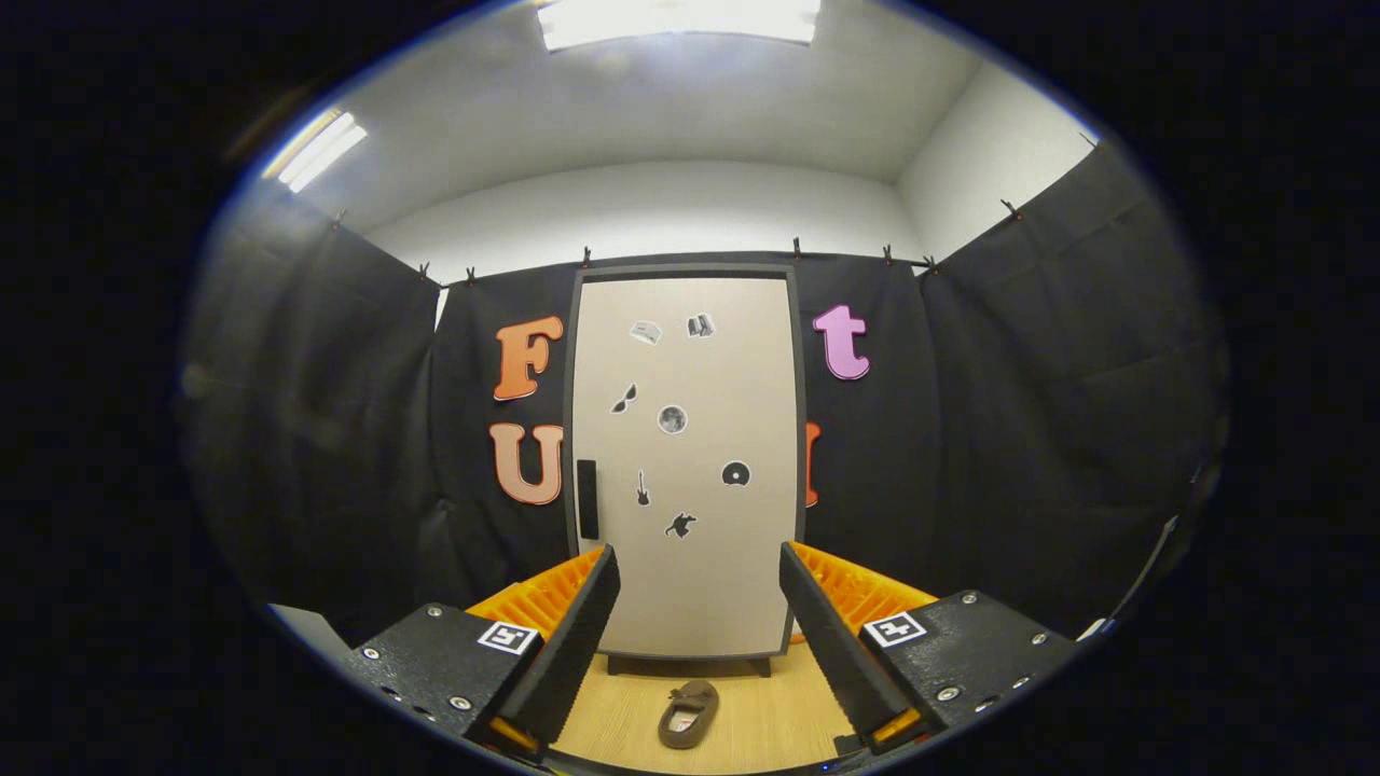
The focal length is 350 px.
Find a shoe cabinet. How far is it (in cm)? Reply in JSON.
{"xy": [686, 463], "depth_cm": 50.9}
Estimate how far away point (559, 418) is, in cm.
104.3
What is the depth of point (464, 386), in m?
1.133
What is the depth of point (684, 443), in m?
0.513
